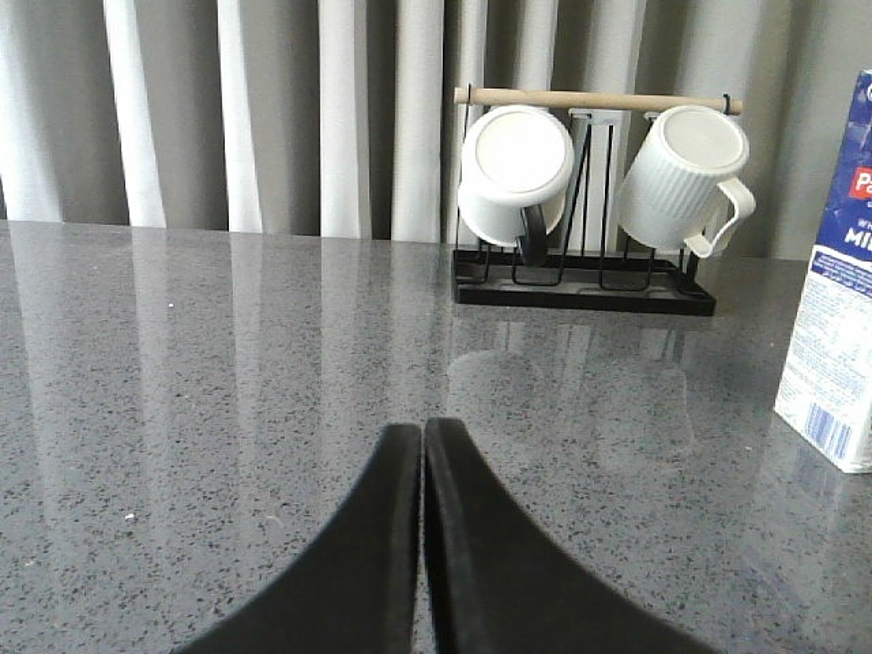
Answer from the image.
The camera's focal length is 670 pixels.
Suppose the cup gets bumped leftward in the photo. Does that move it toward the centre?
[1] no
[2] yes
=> [2] yes
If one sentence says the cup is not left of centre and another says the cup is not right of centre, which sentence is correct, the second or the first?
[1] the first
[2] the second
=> [1] the first
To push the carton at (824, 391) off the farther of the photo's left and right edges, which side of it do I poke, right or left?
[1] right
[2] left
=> [1] right
